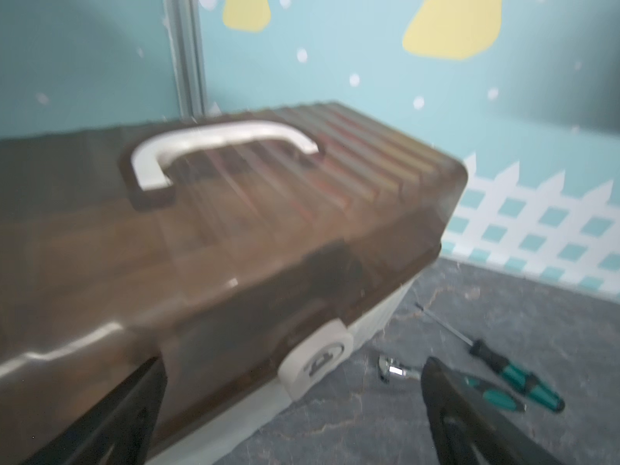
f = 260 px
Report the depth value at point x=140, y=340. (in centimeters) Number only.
8.5
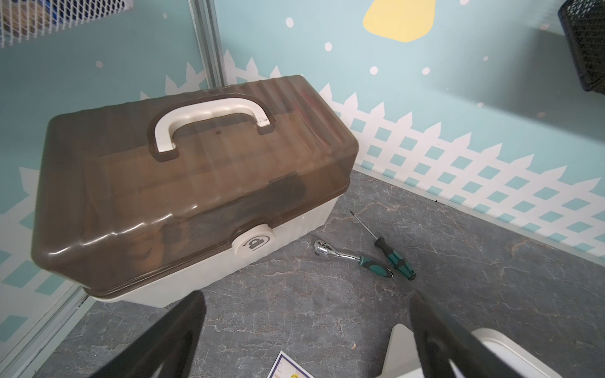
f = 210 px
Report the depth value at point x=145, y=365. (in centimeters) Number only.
6.2
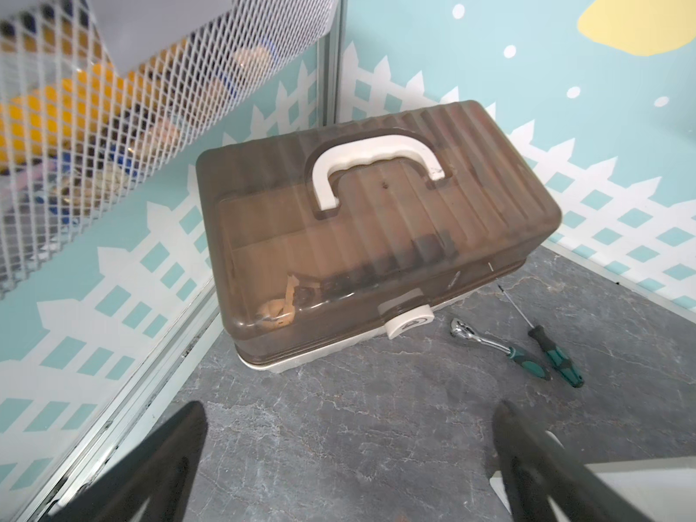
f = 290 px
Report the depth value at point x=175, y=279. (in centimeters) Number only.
39.5
